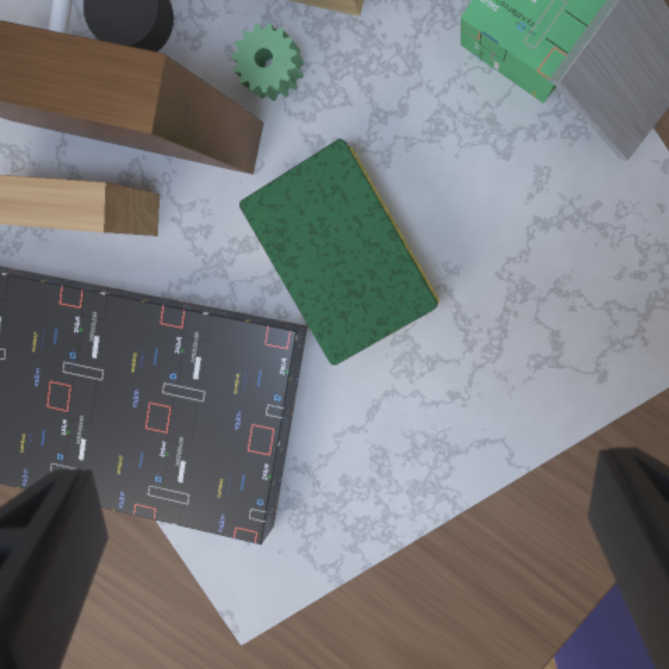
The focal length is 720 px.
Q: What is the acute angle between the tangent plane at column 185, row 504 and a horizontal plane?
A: 0 degrees
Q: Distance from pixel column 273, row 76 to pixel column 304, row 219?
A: 8 cm
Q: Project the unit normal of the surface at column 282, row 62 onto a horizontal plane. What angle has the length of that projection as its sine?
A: 1 degree
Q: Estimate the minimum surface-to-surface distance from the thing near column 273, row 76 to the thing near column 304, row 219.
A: 5 cm
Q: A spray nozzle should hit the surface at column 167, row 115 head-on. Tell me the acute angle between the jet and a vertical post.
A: 90 degrees
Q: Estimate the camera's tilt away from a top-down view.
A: 12 degrees
